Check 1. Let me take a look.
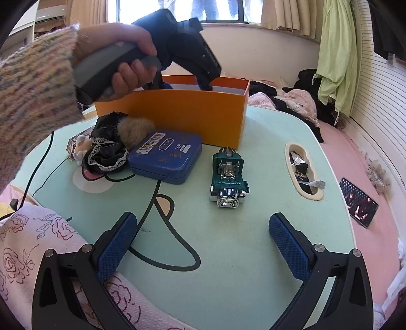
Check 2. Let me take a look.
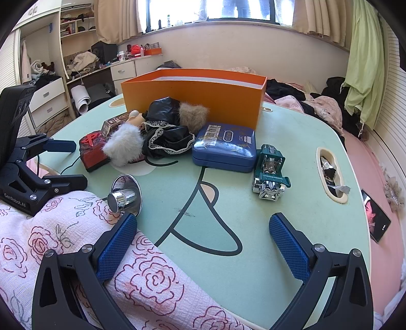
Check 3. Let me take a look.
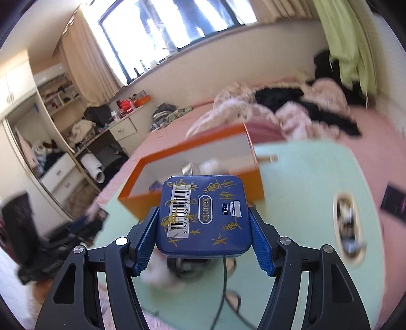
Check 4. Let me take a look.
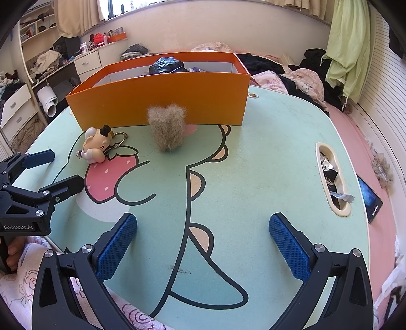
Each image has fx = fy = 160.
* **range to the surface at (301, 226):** 106 millimetres
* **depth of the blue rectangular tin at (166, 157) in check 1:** 149 millimetres
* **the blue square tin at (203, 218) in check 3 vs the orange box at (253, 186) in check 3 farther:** the orange box
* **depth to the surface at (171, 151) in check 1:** 153 millimetres
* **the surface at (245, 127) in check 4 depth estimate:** 185 millimetres
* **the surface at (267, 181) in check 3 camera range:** 233 millimetres
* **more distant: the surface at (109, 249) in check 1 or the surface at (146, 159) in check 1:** the surface at (146, 159) in check 1
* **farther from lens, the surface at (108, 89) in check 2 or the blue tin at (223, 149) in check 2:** the surface at (108, 89) in check 2
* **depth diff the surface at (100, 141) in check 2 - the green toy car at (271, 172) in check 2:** 22 millimetres
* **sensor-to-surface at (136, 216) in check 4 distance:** 115 millimetres
